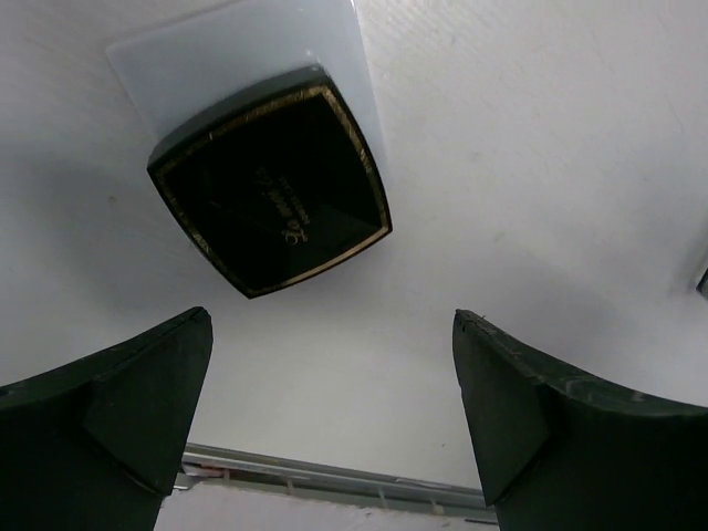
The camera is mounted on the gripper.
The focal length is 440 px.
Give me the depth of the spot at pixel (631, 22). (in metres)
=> around 0.164 metres
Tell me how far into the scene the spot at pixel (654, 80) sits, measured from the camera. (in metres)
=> around 0.181 metres
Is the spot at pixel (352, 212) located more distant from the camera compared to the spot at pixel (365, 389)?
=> no
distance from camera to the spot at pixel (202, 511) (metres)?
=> around 0.307 metres
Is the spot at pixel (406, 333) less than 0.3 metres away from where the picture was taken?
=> yes
